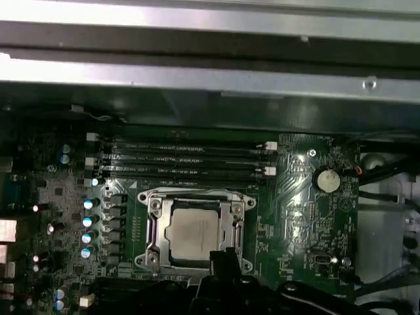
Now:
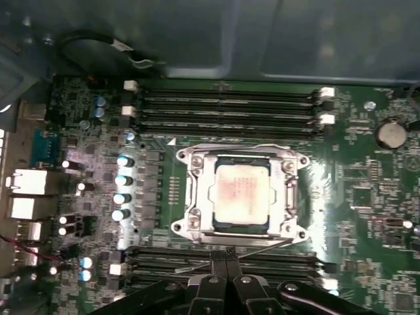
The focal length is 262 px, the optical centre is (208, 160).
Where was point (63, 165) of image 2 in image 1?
[34, 209]
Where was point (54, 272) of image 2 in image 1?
[30, 304]
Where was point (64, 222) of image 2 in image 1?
[37, 260]
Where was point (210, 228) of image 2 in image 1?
[167, 262]
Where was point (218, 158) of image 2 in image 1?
[175, 201]
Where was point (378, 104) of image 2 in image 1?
[318, 151]
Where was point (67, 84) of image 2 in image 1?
[33, 129]
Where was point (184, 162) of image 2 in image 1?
[145, 204]
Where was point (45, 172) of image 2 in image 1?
[16, 222]
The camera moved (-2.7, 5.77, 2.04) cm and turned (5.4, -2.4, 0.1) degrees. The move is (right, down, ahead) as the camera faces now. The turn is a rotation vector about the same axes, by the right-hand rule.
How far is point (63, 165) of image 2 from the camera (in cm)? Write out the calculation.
Same point in image 1: (34, 209)
Lens distortion: small
Without the rotation = (34, 209) rotated by (-5.4, 2.4, -0.1) degrees = (46, 234)
Shift in y = 234 - 165 = 69 px
Pixels from centre = 234 - 160 = 74 px
Depth = (focal length · move down - pixels from centre · move ahead) / shift = (262 · 5.77 - 74 · 2.04) / 69 = (1511.74 - 150.96) / 69 = 1360.78 / 69 = 19.7 cm
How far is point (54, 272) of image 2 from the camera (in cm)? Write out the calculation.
Same point in image 1: (30, 304)
Lens distortion: small
Without the rotation = (30, 304) rotated by (-5.4, 2.4, -0.1) degrees = (36, 334)
Shift in y = 334 - 272 = 62 px
Pixels from centre = 334 - 160 = 174 px
Depth = (focal length · move down - pixels from centre · move ahead) / shift = (262 · 5.77 - 174 · 2.04) / 62 = (1511.74 - 354.96) / 62 = 1156.78 / 62 = 18.7 cm
